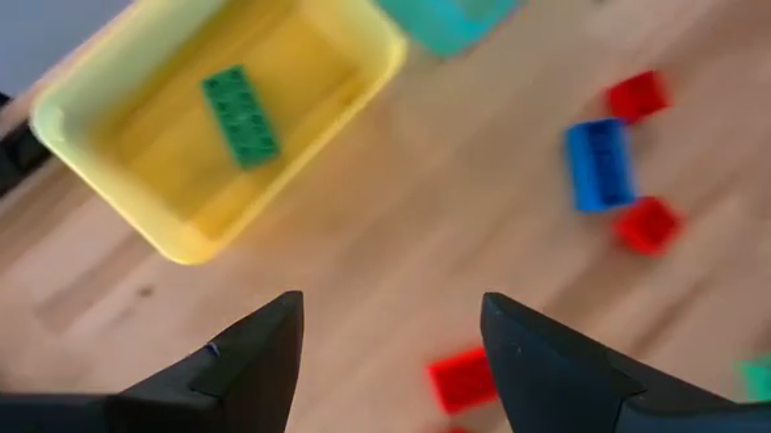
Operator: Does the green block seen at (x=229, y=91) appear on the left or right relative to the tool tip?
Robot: left
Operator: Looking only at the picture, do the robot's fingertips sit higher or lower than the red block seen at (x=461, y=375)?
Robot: higher
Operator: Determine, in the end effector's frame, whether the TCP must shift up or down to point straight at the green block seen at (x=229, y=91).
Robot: up
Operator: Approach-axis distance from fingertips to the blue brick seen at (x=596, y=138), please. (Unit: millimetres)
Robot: 219 mm
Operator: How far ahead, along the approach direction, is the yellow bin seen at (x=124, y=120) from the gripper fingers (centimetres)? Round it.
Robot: 20 cm
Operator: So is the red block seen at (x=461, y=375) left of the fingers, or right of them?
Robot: right
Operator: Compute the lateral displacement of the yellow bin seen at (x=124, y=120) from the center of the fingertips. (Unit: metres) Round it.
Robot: 0.17 m to the left
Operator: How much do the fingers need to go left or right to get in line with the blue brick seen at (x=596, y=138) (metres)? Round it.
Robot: 0.16 m to the right
